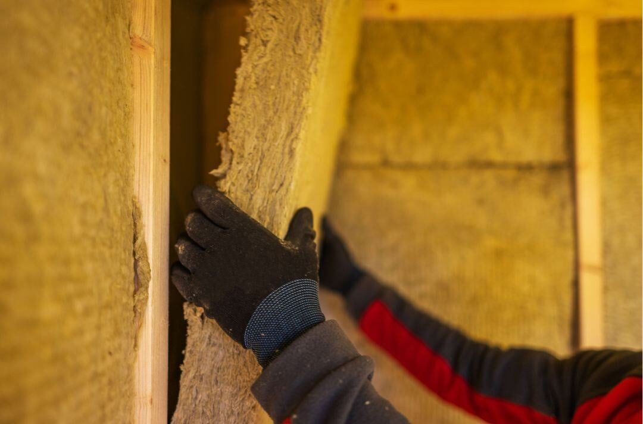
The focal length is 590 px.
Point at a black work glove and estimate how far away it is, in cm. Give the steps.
Position in the image: (248, 274)
Edge pixels: (190, 212), (302, 332)
Size in pixels = sqrt((302 - 190)**2 + (332 - 212)**2) = 164 px
Physical size ~ 18.0 cm
Depth = focal length * physical size / size in pixels = 590 * 18.0 / 164 = 64.8 cm
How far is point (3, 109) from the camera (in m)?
0.454
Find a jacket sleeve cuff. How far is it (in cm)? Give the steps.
Position in the image: (363, 295)
Edge pixels: (350, 312), (375, 279)
Size in pixels = sqrt((375 - 350)**2 + (312 - 279)**2) = 41 px
Physical size ~ 7.5 cm
Depth = focal length * physical size / size in pixels = 590 * 7.5 / 41 = 107.9 cm
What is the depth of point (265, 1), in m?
0.681
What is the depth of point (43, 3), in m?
0.482
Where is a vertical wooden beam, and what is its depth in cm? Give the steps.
Position in the image: (589, 181)
Edge pixels: (584, 16), (592, 345)
Size in pixels = sqrt((592 - 584)**2 + (345 - 16)**2) = 329 px
Physical size ~ 61.5 cm
Depth = focal length * physical size / size in pixels = 590 * 61.5 / 329 = 110.3 cm
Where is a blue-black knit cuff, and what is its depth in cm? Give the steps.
Position in the image: (283, 318)
Edge pixels: (252, 351), (317, 283)
Size in pixels = sqrt((317 - 252)**2 + (351 - 283)**2) = 94 px
Physical size ~ 10.3 cm
Depth = focal length * physical size / size in pixels = 590 * 10.3 / 94 = 64.6 cm
